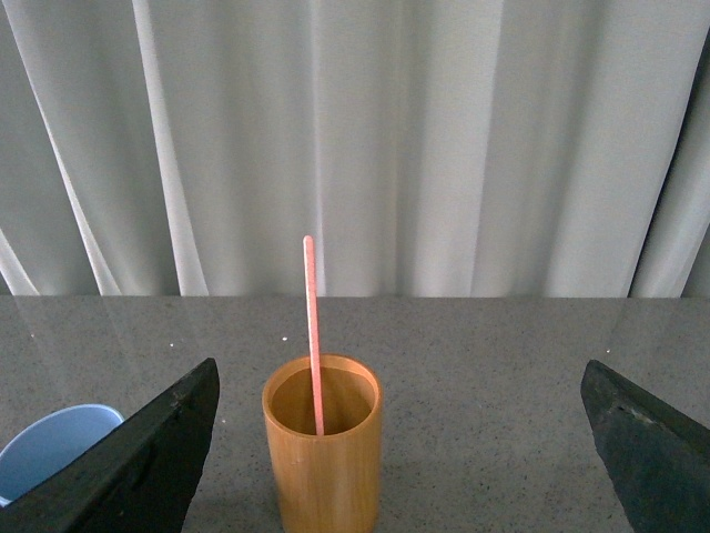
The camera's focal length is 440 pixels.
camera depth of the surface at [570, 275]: 630 millimetres
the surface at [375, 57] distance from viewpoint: 485 millimetres
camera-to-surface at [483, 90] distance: 488 millimetres
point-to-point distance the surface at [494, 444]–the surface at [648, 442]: 370 millimetres
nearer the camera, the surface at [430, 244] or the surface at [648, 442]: the surface at [648, 442]
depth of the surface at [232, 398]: 476 millimetres
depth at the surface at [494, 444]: 416 millimetres
